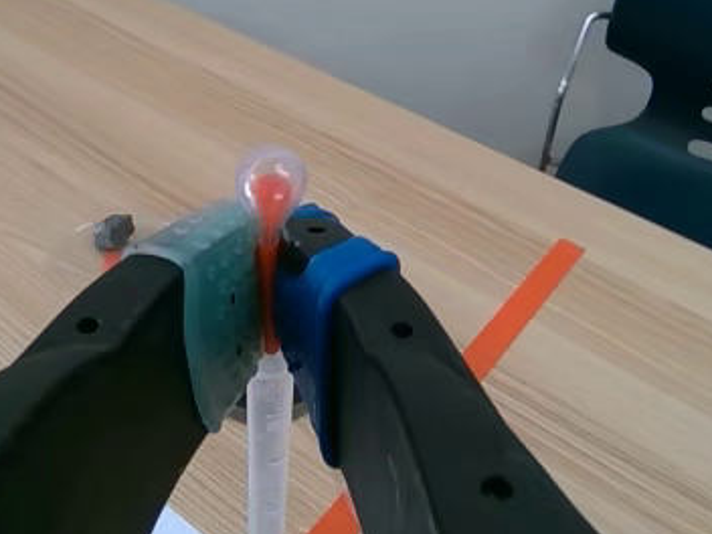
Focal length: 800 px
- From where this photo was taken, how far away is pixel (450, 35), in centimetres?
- I'd say 118cm.
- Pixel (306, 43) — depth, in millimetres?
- 1182mm.
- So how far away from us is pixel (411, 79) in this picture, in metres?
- Its depth is about 1.23m.
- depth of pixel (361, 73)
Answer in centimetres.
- Roughly 122cm.
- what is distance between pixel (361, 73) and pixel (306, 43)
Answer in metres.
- Straight line: 0.10m.
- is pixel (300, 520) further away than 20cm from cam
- yes
